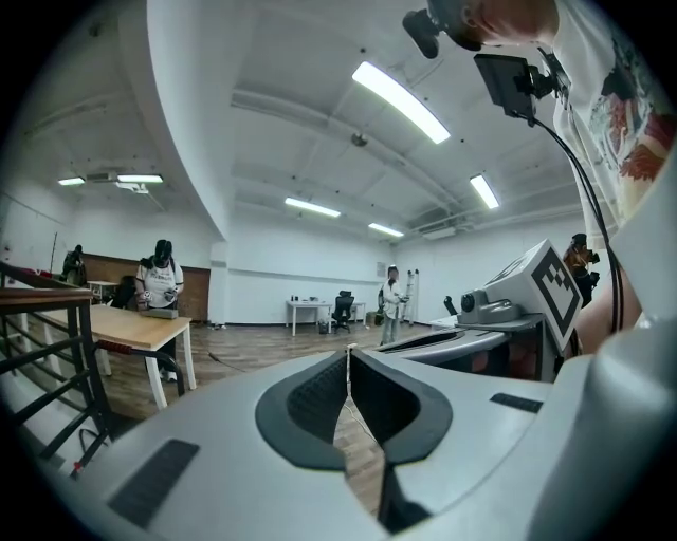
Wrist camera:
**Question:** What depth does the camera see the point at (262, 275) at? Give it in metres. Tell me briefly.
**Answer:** I'd estimate 4.10 m.

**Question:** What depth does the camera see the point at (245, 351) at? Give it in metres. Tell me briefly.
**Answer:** I'd estimate 2.31 m.

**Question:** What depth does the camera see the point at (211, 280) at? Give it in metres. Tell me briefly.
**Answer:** I'd estimate 3.34 m.

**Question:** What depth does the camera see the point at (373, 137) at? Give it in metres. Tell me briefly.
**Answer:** I'd estimate 2.17 m.

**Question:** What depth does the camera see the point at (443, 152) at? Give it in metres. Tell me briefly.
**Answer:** I'd estimate 2.24 m.

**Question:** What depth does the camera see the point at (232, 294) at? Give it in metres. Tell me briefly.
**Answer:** I'd estimate 3.68 m.

